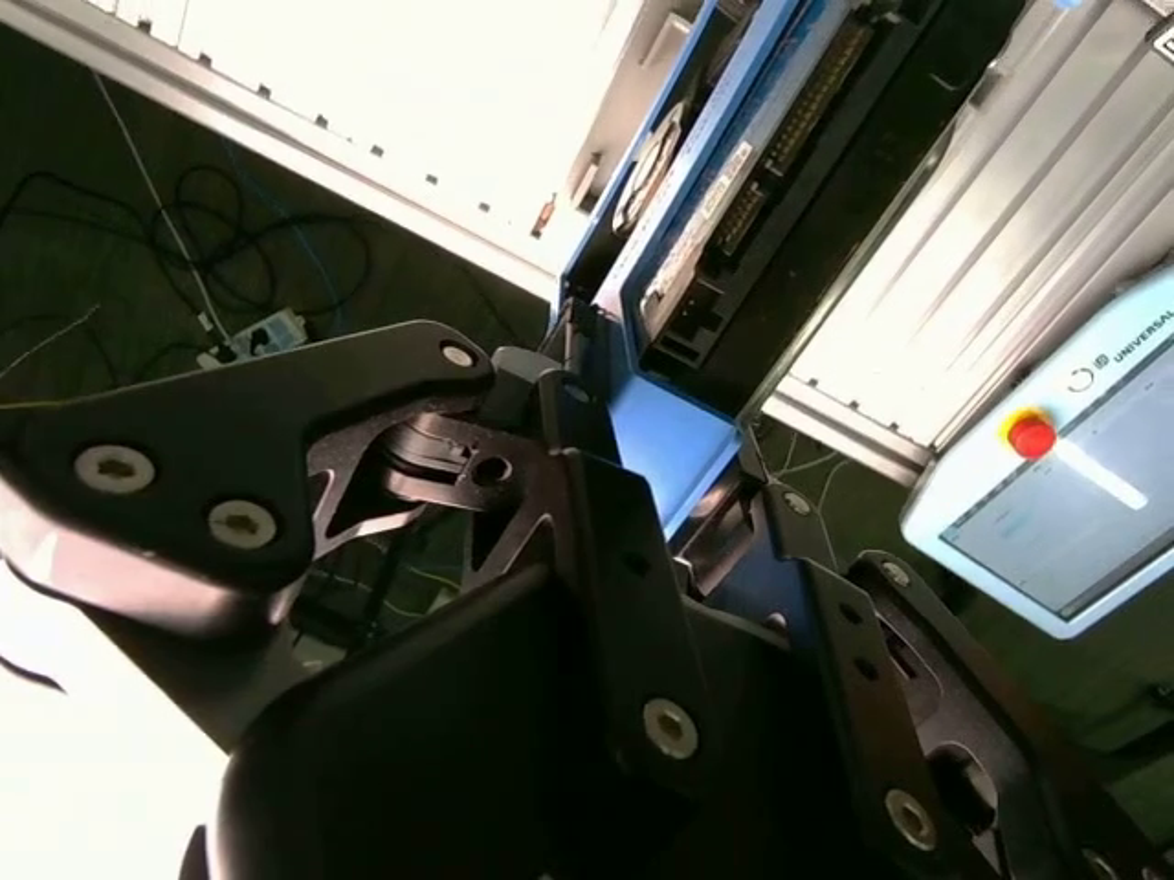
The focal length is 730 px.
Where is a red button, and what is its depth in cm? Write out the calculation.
Pixel: (1033, 435)
Endpoints: (1016, 421), (1047, 452)
Size in the image = sqrt((1047 - 1016)^2 + (452 - 421)^2) = 44 px
Physical size: about 3.1 cm
Distance from the camera = focal length * physical size / size in the image = 730 * 3.1 / 44 = 51.4 cm
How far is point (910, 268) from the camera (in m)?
0.513
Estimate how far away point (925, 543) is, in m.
0.585
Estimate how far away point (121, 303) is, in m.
1.406
